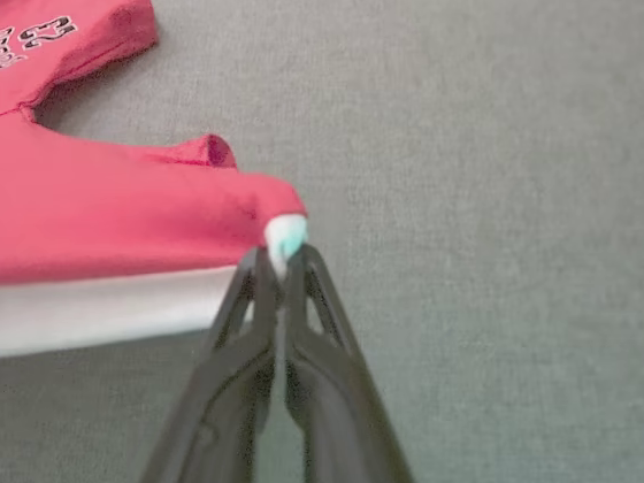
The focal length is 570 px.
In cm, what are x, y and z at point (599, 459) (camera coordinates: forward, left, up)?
(18.4, -8.5, -6.7)

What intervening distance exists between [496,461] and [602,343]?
0.056m

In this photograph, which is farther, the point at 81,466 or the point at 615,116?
the point at 615,116

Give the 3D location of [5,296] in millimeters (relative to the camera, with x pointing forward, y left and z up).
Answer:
(160, 93, -16)

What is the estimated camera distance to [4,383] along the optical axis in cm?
20.6

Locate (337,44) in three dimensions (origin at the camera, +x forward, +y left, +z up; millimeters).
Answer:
(295, -8, 103)

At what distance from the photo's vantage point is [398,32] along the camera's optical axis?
296 millimetres

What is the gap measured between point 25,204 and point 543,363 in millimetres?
186

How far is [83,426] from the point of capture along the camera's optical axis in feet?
0.650

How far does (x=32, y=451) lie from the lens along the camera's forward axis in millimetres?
195

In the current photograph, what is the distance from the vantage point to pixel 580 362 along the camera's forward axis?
198 millimetres

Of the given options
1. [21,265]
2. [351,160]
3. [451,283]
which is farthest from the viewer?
[351,160]

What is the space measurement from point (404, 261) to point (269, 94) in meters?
0.112

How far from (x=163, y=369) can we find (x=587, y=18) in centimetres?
26.9

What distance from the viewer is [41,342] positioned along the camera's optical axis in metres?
0.152

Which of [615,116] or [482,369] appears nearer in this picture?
[482,369]

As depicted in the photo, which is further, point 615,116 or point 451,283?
point 615,116

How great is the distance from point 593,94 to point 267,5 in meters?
0.180

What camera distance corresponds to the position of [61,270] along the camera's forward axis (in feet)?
0.524

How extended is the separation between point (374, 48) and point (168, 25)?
12.0 centimetres

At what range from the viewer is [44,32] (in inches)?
11.71

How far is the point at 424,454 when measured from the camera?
187mm

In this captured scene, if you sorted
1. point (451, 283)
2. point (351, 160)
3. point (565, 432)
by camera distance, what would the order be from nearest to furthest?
point (565, 432)
point (451, 283)
point (351, 160)
